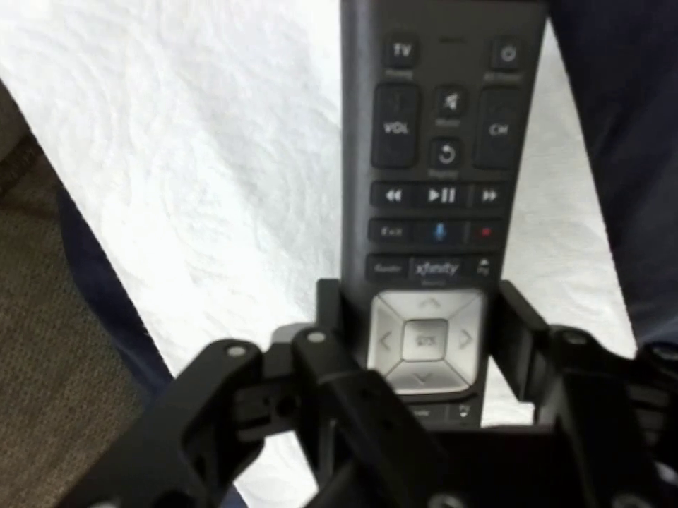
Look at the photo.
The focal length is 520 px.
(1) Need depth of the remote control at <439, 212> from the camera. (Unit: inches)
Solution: 5.8 in
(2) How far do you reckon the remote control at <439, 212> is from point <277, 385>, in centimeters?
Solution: 6.7 cm
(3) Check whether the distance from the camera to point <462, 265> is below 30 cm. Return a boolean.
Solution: true
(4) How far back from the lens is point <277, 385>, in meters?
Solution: 0.116 m
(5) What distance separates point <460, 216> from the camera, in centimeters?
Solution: 14.9 cm
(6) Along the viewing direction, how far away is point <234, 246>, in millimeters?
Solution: 197 mm
